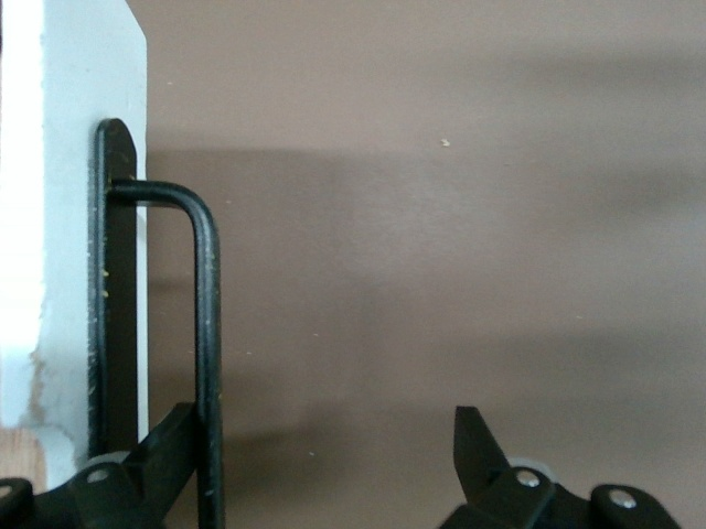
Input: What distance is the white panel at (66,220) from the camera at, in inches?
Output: 5.0 inches
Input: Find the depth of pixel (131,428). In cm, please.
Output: 14.8 centimeters
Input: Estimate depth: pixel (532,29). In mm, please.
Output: 325 millimeters
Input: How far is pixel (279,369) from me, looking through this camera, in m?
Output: 0.291 meters
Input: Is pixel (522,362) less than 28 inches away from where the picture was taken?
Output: Yes
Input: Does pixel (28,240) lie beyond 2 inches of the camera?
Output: Yes
